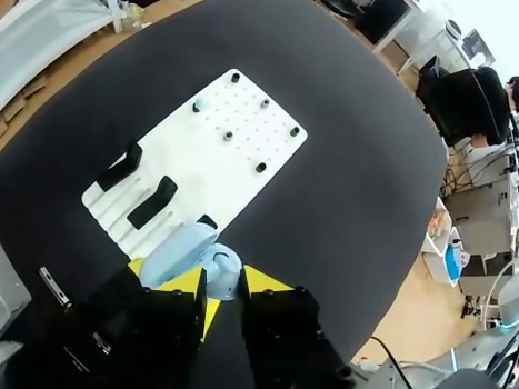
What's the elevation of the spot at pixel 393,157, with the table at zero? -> 0mm
